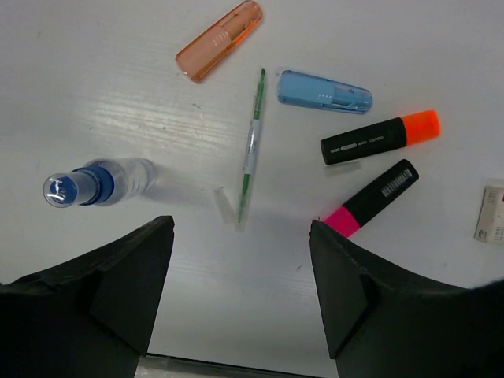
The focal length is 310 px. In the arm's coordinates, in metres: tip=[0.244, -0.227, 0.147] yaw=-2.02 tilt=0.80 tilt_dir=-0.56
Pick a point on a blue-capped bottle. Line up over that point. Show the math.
Blue-capped bottle: at (105, 181)
Going straight down, the gripper lands at: (230, 197)
Error right in the image ≈ -0.075 m
Error up in the image ≈ 0.019 m
Image right, in the arm's axes = (cos(yaw), sin(yaw)) = (cos(-2.02), sin(-2.02)) = (-0.434, -0.901)
Image up, in the arm's axes = (-sin(yaw), cos(yaw)) = (0.901, -0.434)
Move = error right × image right + error up × image up = -0.075 × (-0.434, -0.901) + 0.019 × (0.901, -0.434) = (0.050, 0.059) m
Goal = tip + move = (0.244, -0.227) + (0.050, 0.059) = (0.294, -0.168) m
Distance to move = √(0.050² + 0.059²) = 0.077 m
Lined up already (within 0.02 m)? 0.077 ≥ 0.02, so no
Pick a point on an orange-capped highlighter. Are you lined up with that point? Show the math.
Orange-capped highlighter: at (213, 46)
Going straight down, the gripper lands at: (230, 197)
Error right in the image ≈ -0.015 m
Error up in the image ≈ 0.128 m
Image right, in the arm's axes = (cos(yaw), sin(yaw)) = (cos(-2.02), sin(-2.02)) = (-0.434, -0.901)
Image up, in the arm's axes = (-sin(yaw), cos(yaw)) = (0.901, -0.434)
Move = error right × image right + error up × image up = -0.015 × (-0.434, -0.901) + 0.128 × (0.901, -0.434) = (0.122, -0.042) m
Goal = tip + move = (0.244, -0.227) + (0.122, -0.042) = (0.366, -0.269) m
Distance to move = √(0.122² + (-0.042)²) = 0.129 m
Lined up (within 0.02 m)? 0.129 ≥ 0.02, so no
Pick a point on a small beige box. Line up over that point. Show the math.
Small beige box: at (491, 222)
Going straight down, the gripper lands at: (230, 197)
Error right in the image ≈ 0.241 m
Error up in the image ≈ -0.023 m
Image right, in the arm's axes = (cos(yaw), sin(yaw)) = (cos(-2.02), sin(-2.02)) = (-0.434, -0.901)
Image up, in the arm's axes = (-sin(yaw), cos(yaw)) = (0.901, -0.434)
Move = error right × image right + error up × image up = 0.241 × (-0.434, -0.901) + (-0.023) × (0.901, -0.434) = (-0.125, -0.207) m
Goal = tip + move = (0.244, -0.227) + (-0.125, -0.207) = (0.119, -0.434) m
Distance to move = √((-0.125)² + (-0.207)²) = 0.242 m
Lined up already (within 0.02 m)? 0.242 ≥ 0.02, so no
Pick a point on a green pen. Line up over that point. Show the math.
Green pen: at (256, 124)
Going straight down, the gripper lands at: (230, 197)
Error right in the image ≈ 0.023 m
Error up in the image ≈ 0.065 m
Image right, in the arm's axes = (cos(yaw), sin(yaw)) = (cos(-2.02), sin(-2.02)) = (-0.434, -0.901)
Image up, in the arm's axes = (-sin(yaw), cos(yaw)) = (0.901, -0.434)
Move = error right × image right + error up × image up = 0.023 × (-0.434, -0.901) + 0.065 × (0.901, -0.434) = (0.049, -0.049) m
Goal = tip + move = (0.244, -0.227) + (0.049, -0.049) = (0.293, -0.276) m
Distance to move = √(0.049² + (-0.049)²) = 0.069 m
Lined up already (within 0.02 m)? 0.069 ≥ 0.02, so no
